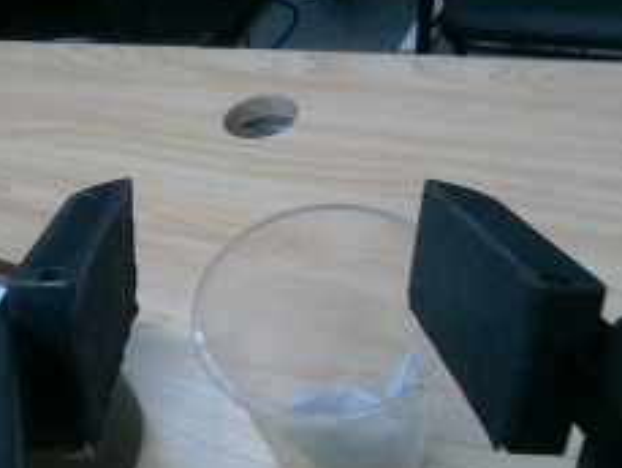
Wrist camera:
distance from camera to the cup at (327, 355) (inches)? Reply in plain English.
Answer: The distance from the camera to the cup at (327, 355) is 8.0 inches.
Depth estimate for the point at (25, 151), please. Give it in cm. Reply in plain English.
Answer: The point at (25, 151) appears at a camera distance of 39.6 centimetres.
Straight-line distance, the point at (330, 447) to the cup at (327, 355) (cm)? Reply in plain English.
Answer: The direct distance between the point at (330, 447) and the cup at (327, 355) works out to 5.2 centimetres.
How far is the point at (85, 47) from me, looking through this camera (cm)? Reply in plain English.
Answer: The point at (85, 47) has a depth from the camera of 50.6 centimetres.
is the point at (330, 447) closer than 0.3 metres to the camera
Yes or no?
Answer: yes
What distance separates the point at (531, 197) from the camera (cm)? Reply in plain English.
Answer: The point at (531, 197) is at a depth of 30.5 centimetres.
